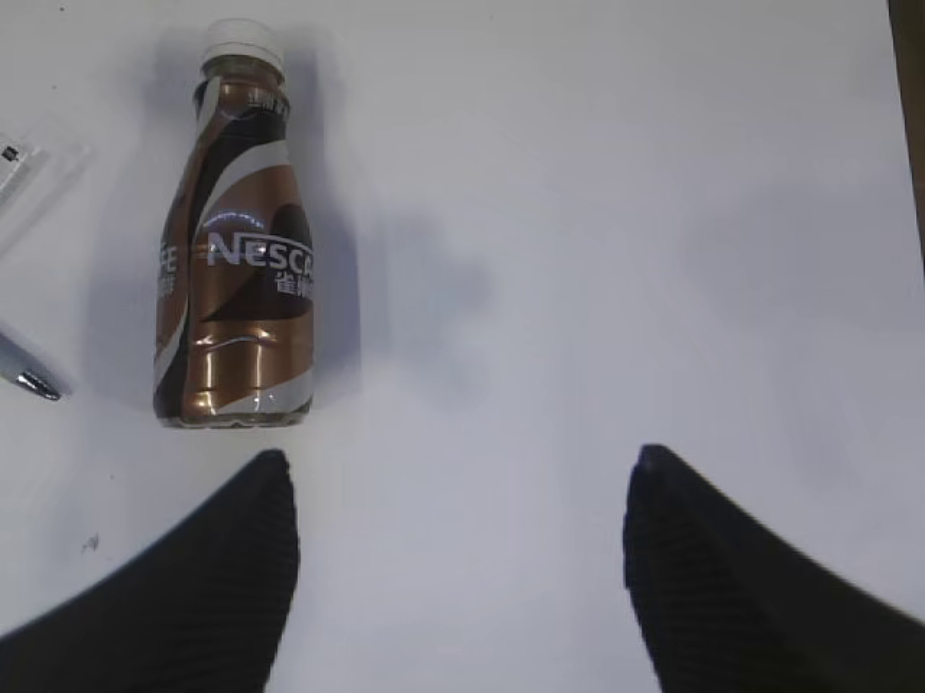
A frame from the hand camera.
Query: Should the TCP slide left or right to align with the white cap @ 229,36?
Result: Going by the photo, left.
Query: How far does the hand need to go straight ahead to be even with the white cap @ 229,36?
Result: 21.1 cm along the approach axis.
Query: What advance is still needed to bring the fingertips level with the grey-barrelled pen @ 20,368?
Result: 16.2 cm along the approach axis.
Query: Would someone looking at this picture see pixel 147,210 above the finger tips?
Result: Yes.
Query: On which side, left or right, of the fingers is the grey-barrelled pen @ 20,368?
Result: My answer: left.
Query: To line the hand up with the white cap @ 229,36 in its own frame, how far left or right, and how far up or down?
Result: Aligning the claw with the white cap @ 229,36 in the end effector's frame takes 8.8 cm left and 5.8 cm up.
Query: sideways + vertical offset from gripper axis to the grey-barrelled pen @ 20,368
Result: Move the gripper 17.5 cm left and 6.6 cm down.
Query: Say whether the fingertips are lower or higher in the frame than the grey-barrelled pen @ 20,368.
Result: In the frame, the fingertips appear lower than the grey-barrelled pen @ 20,368.
